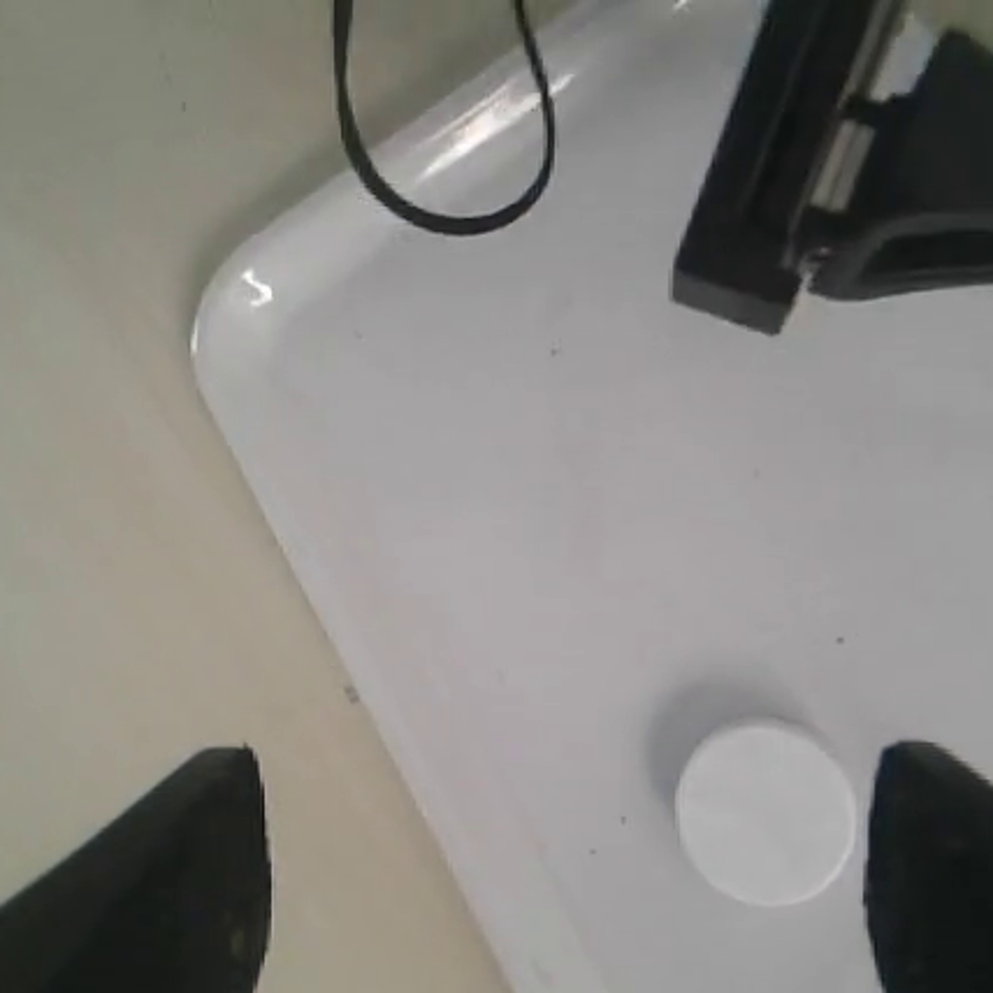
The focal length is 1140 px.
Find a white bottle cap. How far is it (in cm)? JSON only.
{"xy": [769, 813], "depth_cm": 27.0}
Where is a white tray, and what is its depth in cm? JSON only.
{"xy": [518, 465], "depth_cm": 30.1}
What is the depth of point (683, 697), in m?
0.28
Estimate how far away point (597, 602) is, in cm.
29.2
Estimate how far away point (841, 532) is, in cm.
28.0
